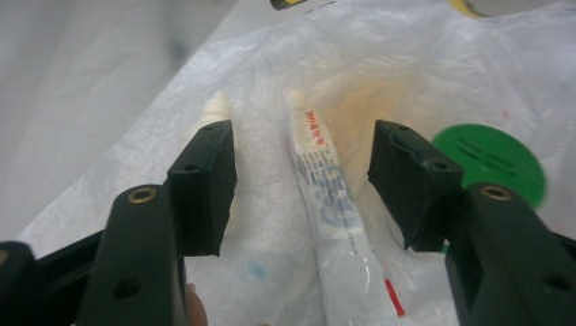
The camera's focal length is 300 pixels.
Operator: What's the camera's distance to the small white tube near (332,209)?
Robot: Its depth is about 13.6cm.
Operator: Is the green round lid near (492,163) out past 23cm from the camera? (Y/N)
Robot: N
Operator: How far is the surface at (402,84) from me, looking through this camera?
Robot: 19.5cm from the camera.
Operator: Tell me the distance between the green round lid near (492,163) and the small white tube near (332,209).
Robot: 6.5cm
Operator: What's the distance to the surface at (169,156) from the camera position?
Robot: It's roughly 16.5cm from the lens.
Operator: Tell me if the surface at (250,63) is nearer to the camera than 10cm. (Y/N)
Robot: N
